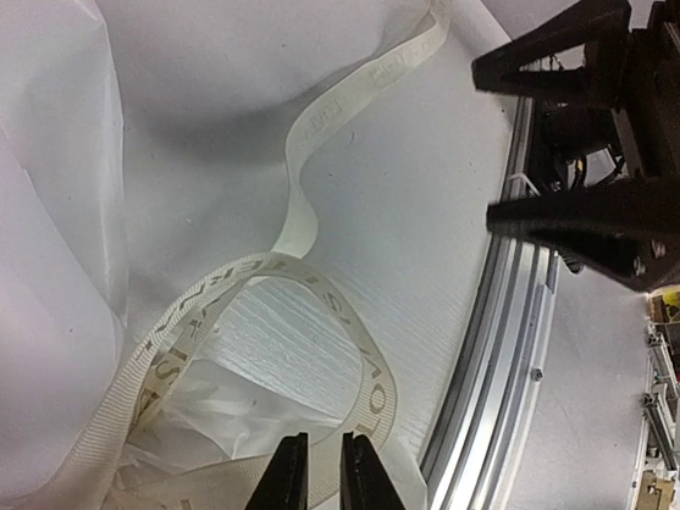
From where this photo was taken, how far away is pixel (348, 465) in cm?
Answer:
7.9 cm
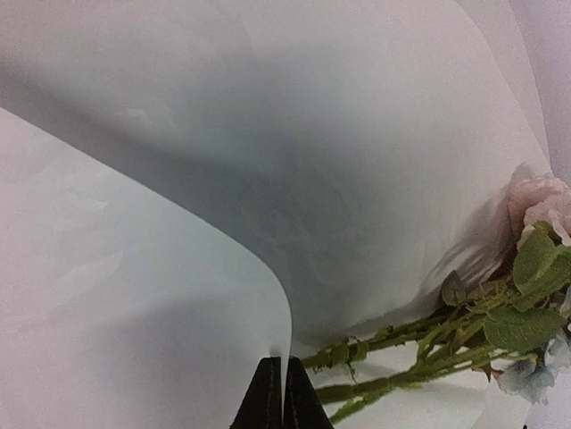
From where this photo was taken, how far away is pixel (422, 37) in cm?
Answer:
16.2 cm
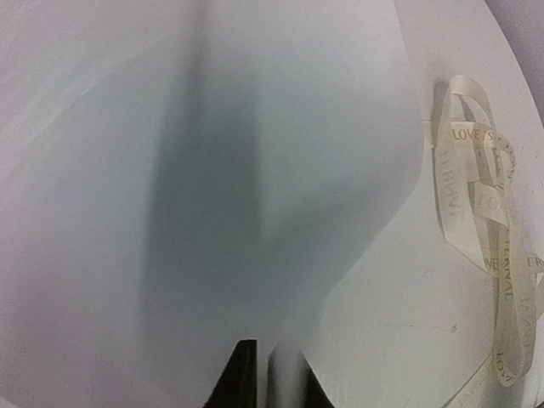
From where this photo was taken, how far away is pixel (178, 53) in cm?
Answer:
18.1 cm
